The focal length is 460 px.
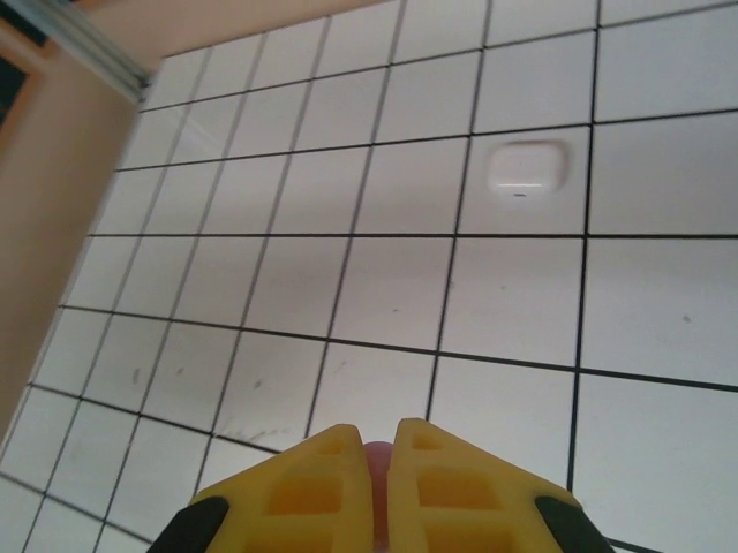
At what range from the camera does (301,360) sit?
1.321 feet

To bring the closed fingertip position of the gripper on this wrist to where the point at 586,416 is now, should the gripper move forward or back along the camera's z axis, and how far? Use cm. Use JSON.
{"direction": "forward", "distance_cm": 20.4}

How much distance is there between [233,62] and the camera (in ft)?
2.002

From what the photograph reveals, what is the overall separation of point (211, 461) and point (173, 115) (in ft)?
1.533

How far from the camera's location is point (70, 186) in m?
0.659

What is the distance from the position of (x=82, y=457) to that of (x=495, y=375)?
0.433 m

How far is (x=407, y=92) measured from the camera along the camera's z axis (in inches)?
18.12

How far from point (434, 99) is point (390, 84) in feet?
0.193

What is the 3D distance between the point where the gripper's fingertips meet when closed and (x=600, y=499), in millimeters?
253

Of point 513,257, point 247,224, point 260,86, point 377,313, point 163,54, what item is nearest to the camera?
point 513,257

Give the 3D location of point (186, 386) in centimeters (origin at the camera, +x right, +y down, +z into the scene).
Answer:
(-18.0, 10.4, 44.7)

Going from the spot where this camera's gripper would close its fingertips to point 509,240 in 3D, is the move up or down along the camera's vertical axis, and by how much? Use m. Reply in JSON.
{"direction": "up", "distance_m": 0.067}

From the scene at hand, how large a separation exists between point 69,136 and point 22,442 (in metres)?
0.423

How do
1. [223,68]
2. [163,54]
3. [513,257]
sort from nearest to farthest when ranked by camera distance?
[513,257] → [223,68] → [163,54]

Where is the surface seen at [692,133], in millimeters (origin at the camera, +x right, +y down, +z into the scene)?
(238, -109, 331)

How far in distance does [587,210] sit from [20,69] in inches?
28.39

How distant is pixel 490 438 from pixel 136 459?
0.342 metres

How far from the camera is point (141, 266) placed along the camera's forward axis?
21.30 inches

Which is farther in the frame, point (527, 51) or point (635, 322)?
point (527, 51)

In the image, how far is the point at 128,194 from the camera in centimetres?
60.5

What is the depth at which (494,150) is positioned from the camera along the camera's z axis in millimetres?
395

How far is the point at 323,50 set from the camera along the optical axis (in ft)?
1.771

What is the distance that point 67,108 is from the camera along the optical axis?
2.153ft

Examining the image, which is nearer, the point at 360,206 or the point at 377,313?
the point at 377,313

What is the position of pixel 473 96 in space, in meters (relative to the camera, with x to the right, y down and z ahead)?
(0.098, -0.174, 0.425)

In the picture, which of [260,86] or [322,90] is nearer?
[322,90]

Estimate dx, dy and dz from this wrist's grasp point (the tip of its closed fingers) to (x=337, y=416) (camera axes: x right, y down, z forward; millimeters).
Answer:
(-28, 76, 277)
